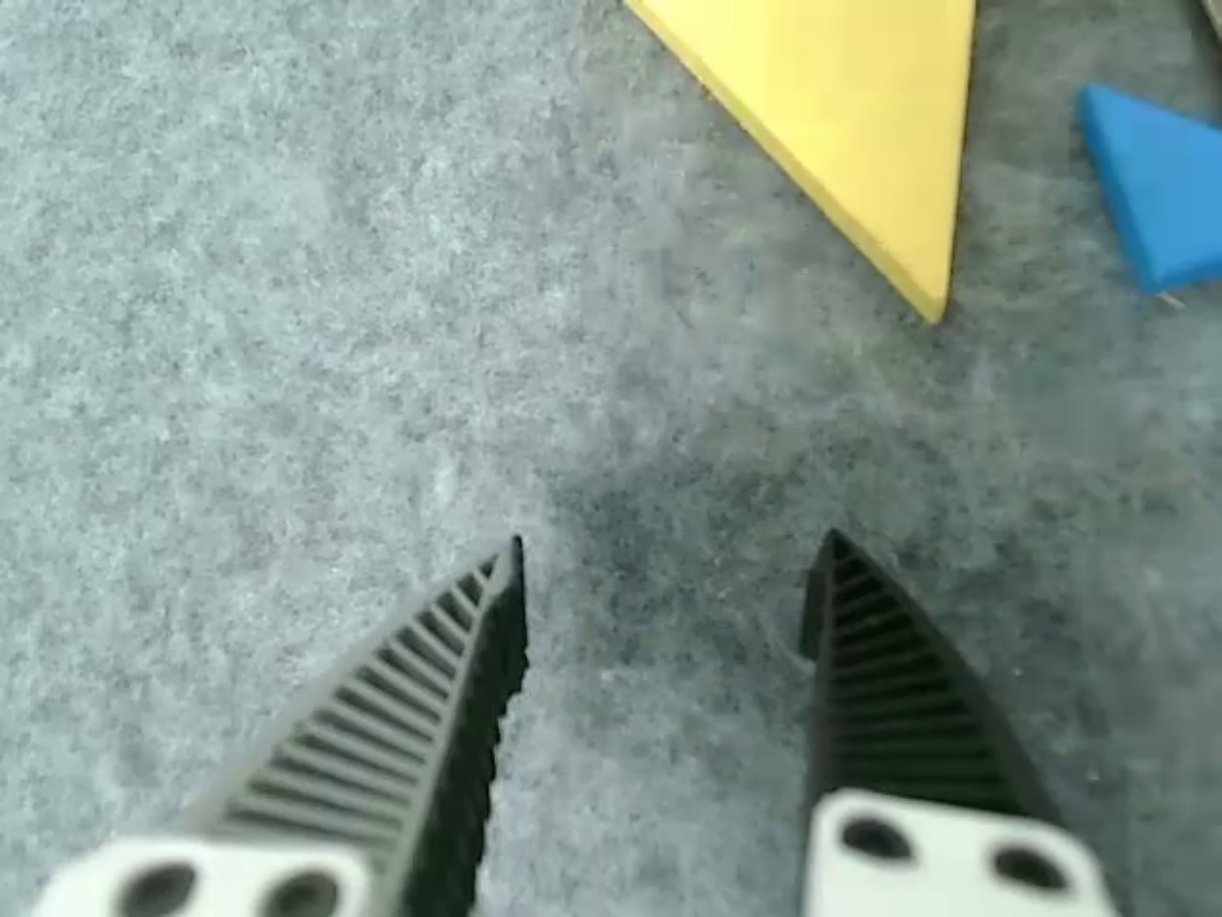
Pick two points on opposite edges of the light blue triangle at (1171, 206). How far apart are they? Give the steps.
True span ≈ 2.6 cm
Opposite edges: (1144, 102), (1191, 281)
Span in pixels = √((1191 - 1144)² + (281 - 102)²) = 185 px
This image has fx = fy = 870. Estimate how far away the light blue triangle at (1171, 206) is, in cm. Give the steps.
Distance = focal length · true span / span in pixels = 870 · 2.6 / 185 = 12.2 cm
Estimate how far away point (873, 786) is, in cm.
8.2
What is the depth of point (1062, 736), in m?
0.119
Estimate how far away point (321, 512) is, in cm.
15.1
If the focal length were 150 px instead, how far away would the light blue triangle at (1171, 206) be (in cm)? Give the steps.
Distance = focal length · true span / span in pixels = 150 · 2.6 / 185 = 2.1 cm
